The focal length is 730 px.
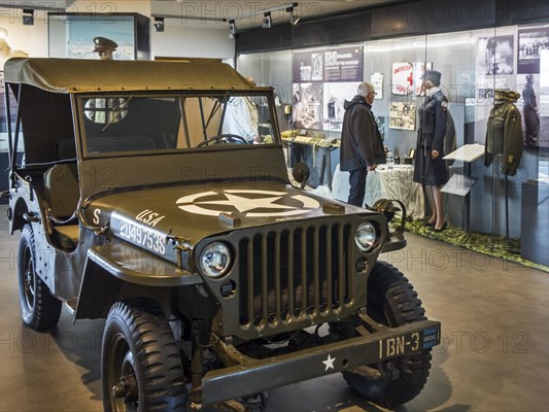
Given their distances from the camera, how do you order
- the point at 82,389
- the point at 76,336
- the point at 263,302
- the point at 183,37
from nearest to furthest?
the point at 263,302 < the point at 82,389 < the point at 76,336 < the point at 183,37

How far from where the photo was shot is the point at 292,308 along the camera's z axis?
11.0 feet

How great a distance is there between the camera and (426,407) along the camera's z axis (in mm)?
4034

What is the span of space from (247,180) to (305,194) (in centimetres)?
53

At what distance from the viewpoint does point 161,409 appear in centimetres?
315

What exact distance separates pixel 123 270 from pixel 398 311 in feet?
4.69

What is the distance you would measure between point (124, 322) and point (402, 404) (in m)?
1.63

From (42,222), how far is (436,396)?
8.69 feet

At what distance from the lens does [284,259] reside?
132 inches

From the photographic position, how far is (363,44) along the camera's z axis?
35.0 ft

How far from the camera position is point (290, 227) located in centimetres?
326

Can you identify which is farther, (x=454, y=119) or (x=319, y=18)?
(x=319, y=18)

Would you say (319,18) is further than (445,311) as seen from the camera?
Yes

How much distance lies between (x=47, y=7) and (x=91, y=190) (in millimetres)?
6621

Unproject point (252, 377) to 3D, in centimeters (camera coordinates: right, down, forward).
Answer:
(-9, 72, 305)

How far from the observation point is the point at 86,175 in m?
4.14

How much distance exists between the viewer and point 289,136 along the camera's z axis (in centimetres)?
1183

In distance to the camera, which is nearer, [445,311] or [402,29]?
[445,311]

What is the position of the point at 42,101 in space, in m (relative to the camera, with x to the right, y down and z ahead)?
(-1.74, -0.78, 5.48)

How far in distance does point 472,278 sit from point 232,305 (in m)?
4.25

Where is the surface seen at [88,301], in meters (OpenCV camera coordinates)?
(-1.00, 0.51, 3.90)

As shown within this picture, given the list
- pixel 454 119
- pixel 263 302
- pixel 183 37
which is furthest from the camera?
pixel 183 37

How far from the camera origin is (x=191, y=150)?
4443 mm
